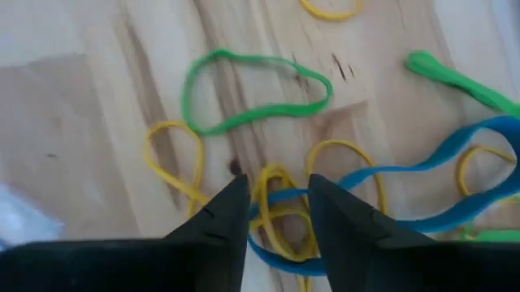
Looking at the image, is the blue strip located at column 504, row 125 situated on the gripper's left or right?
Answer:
right
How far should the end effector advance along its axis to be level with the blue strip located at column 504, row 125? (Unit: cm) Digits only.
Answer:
3.7
